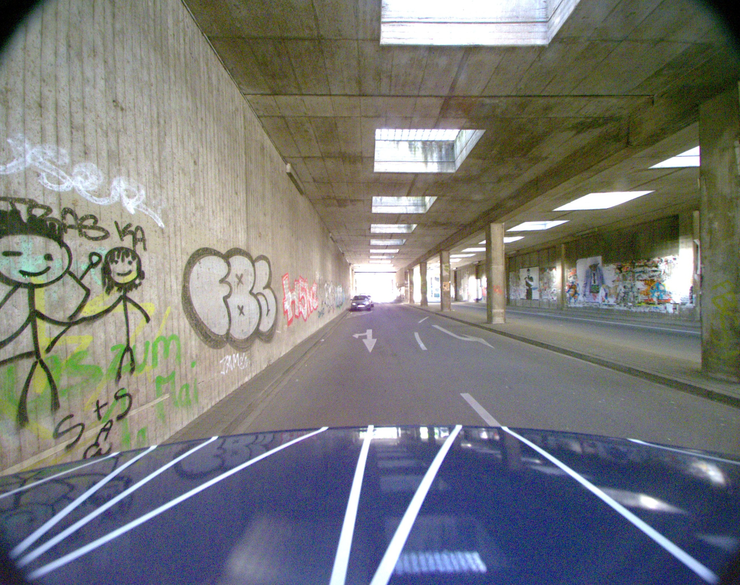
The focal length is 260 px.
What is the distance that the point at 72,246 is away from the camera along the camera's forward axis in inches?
74.3

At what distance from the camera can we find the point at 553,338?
7.71 meters

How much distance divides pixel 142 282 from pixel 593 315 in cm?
1916

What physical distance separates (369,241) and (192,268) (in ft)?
46.3

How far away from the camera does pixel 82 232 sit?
1.96m

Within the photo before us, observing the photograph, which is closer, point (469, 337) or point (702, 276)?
point (702, 276)

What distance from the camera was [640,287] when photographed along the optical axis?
41.9 feet

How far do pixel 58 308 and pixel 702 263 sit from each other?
736cm

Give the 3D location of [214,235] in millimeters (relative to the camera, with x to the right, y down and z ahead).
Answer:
(-2196, -842, 3638)

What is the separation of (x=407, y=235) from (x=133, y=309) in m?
13.8

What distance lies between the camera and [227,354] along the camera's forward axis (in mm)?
3841

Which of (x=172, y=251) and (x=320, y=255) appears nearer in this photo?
(x=172, y=251)

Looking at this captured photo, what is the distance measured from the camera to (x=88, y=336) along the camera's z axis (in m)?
1.95

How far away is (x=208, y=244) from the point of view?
349cm

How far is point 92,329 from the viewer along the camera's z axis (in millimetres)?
2011

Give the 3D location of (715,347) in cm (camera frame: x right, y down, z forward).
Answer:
(494, 74, 373)

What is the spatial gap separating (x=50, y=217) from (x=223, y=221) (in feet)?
7.30

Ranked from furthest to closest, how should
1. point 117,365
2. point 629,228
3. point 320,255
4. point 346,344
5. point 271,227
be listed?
point 629,228 → point 320,255 → point 346,344 → point 271,227 → point 117,365

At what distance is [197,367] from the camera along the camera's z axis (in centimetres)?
316

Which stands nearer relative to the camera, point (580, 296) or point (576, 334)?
point (576, 334)

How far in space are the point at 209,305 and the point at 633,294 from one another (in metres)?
18.2

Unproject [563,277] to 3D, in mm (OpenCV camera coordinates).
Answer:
(13018, -1207, 17586)

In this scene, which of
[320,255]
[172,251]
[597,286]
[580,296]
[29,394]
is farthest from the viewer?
[580,296]
